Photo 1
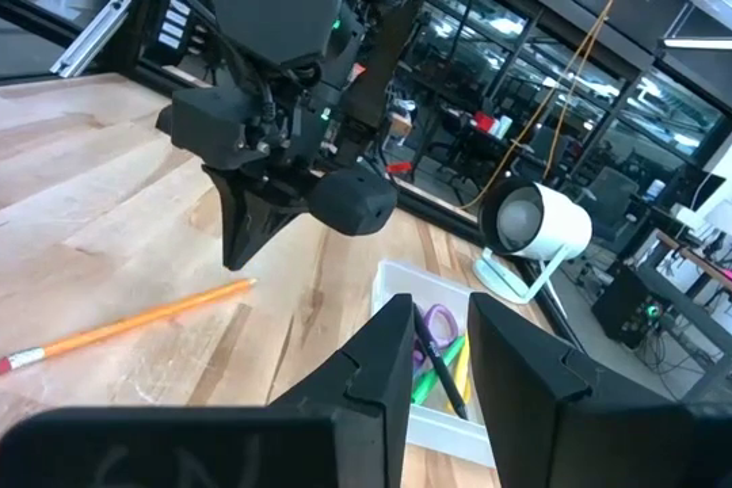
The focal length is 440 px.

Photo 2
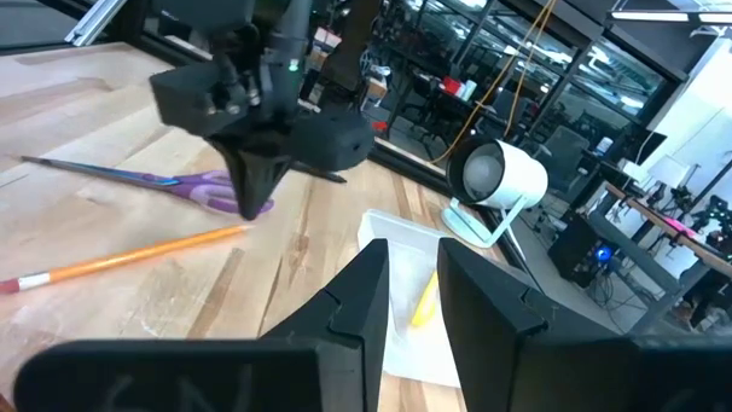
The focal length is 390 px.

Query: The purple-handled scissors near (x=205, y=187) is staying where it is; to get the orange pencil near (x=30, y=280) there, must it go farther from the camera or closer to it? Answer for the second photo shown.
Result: farther
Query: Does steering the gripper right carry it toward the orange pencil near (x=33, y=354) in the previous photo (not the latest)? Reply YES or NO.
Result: NO
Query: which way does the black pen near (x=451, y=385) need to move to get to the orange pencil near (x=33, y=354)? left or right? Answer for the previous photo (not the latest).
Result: left
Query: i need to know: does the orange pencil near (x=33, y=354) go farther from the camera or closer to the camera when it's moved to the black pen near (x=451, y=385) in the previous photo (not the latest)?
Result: farther
